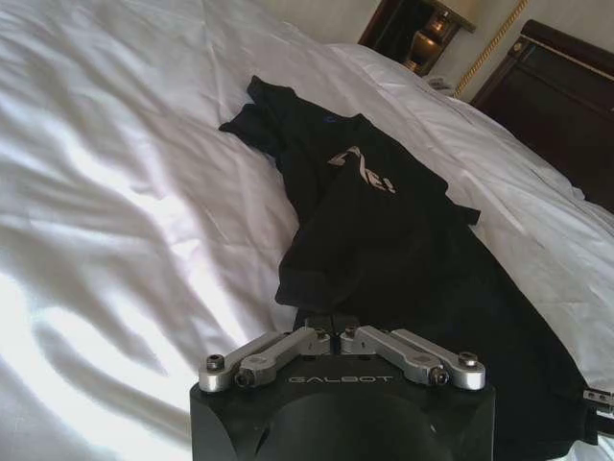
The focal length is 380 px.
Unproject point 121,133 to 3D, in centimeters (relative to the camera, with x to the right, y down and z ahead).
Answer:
(-19.0, -10.4, 38.0)

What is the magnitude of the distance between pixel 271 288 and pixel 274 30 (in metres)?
1.112

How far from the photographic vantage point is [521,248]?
769 millimetres

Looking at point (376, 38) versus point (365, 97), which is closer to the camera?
point (365, 97)

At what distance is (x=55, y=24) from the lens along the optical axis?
491mm

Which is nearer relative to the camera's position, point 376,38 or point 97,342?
point 97,342

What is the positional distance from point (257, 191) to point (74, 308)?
0.738ft

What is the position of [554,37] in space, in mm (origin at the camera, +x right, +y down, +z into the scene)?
(1290, -1040, 1971)

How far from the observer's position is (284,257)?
35.8 centimetres

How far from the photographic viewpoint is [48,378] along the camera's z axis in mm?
209

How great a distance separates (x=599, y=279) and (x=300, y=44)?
106.1 cm

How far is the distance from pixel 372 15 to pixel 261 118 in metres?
3.588

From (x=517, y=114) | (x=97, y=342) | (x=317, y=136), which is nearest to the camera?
(x=97, y=342)

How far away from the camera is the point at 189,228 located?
0.330 meters

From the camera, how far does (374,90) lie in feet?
4.246

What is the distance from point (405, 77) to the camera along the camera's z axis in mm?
1556

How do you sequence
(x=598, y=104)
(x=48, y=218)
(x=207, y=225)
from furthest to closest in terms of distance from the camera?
1. (x=598, y=104)
2. (x=207, y=225)
3. (x=48, y=218)

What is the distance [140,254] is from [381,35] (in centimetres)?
386.3

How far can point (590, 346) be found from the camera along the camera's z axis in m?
0.627

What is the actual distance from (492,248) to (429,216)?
18.9 centimetres

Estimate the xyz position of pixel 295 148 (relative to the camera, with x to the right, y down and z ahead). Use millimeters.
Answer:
(-19, -123, 533)

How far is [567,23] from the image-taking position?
199.4 cm

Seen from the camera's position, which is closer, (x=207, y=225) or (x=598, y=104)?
(x=207, y=225)
